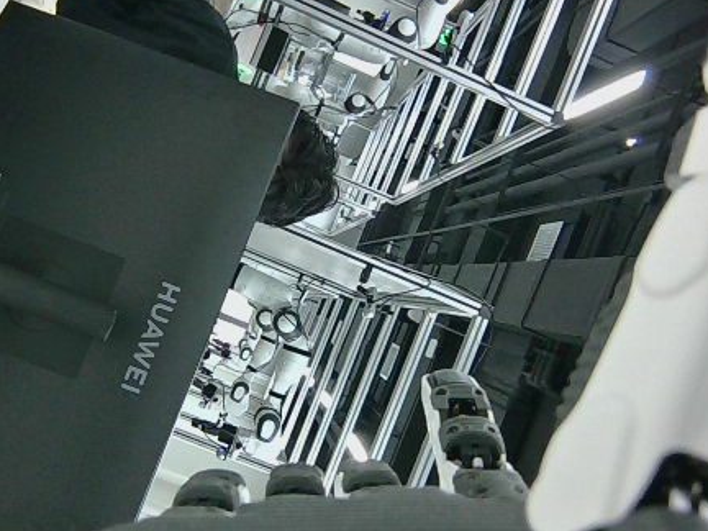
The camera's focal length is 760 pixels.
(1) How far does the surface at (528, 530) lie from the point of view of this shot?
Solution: 15.1 centimetres.
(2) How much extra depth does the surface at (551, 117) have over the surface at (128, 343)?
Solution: 170.1 centimetres.
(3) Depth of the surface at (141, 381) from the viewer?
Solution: 69.8 centimetres.
